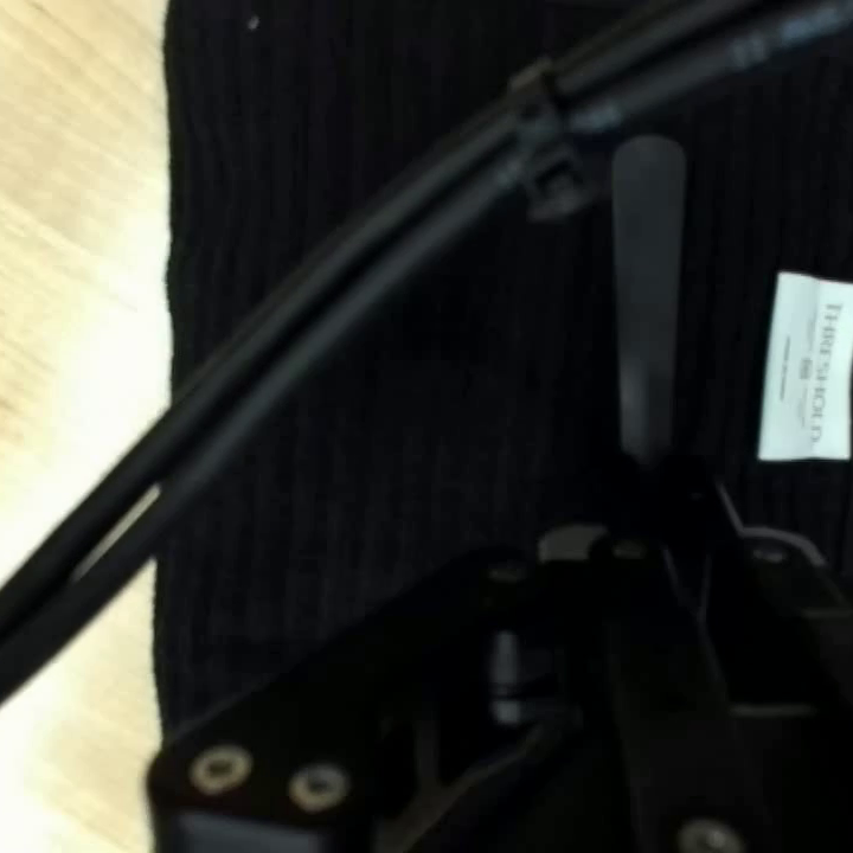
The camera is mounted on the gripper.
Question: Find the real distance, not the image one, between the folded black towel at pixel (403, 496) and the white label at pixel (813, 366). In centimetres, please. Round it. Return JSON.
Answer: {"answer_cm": 9}

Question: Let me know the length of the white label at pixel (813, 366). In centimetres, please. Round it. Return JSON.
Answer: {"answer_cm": 4}

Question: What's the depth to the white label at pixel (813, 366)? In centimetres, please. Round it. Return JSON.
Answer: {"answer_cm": 19}

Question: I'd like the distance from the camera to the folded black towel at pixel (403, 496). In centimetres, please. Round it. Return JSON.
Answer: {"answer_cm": 18}

